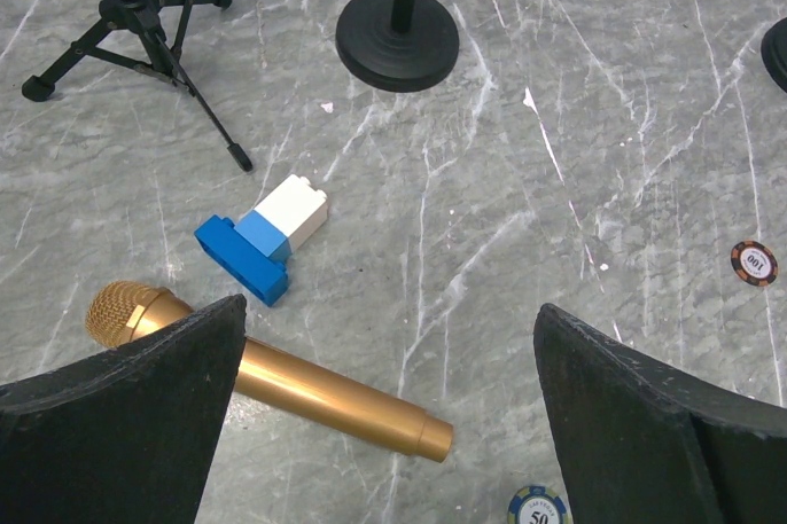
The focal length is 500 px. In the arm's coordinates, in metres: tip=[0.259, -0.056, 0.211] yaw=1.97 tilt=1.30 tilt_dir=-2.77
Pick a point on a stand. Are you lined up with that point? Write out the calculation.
Stand: at (395, 25)
Going straight down, the gripper lands at: (363, 390)
Gap right in the picture ≈ 0.011 m
Gap up in the picture ≈ 0.301 m
Picture right, in the arm's axes = (cos(yaw), sin(yaw)) = (cos(1.97), sin(1.97)) = (-0.389, 0.921)
Picture up, in the arm's axes = (-sin(yaw), cos(yaw)) = (-0.921, -0.389)
Move = gap right × picture right + gap up × picture up = 0.011 × (-0.389, 0.921) + 0.301 × (-0.921, -0.389) = (-0.281, -0.107) m
Goal = tip + move = (0.259, -0.056) + (-0.281, -0.107) = (-0.022, -0.163) m
Distance to move = √((-0.281)² + (-0.107)²) = 0.301 m
Lined up (within 0.02 m)? 0.301 ≥ 0.02, so no
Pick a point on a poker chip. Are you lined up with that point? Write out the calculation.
Poker chip: at (753, 259)
Going straight down, the gripper lands at: (363, 390)
Gap right in the picture ≈ 0.317 m
Gap up in the picture ≈ 0.118 m
Picture right, in the arm's axes = (cos(yaw), sin(yaw)) = (cos(1.97), sin(1.97)) = (-0.389, 0.921)
Picture up, in the arm's axes = (-sin(yaw), cos(yaw)) = (-0.921, -0.389)
Move = gap right × picture right + gap up × picture up = 0.317 × (-0.389, 0.921) + 0.118 × (-0.921, -0.389) = (-0.232, 0.246) m
Goal = tip + move = (0.259, -0.056) + (-0.232, 0.246) = (0.027, 0.190) m
Distance to move = √((-0.232)² + 0.246²) = 0.338 m
Lined up (within 0.02 m)? 0.338 ≥ 0.02, so no
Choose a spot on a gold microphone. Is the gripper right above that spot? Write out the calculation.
Gold microphone: at (135, 309)
Going straight down, the gripper lands at: (363, 390)
Gap right in the picture ≈ -0.137 m
Gap up in the picture ≈ 0.039 m
Picture right, in the arm's axes = (cos(yaw), sin(yaw)) = (cos(1.97), sin(1.97)) = (-0.389, 0.921)
Picture up, in the arm's axes = (-sin(yaw), cos(yaw)) = (-0.921, -0.389)
Move = gap right × picture right + gap up × picture up = -0.137 × (-0.389, 0.921) + 0.039 × (-0.921, -0.389) = (0.017, -0.141) m
Goal = tip + move = (0.259, -0.056) + (0.017, -0.141) = (0.276, -0.197) m
Distance to move = √(0.017² + (-0.141)²) = 0.142 m
Lined up (within 0.02 m)? 0.142 ≥ 0.02, so no
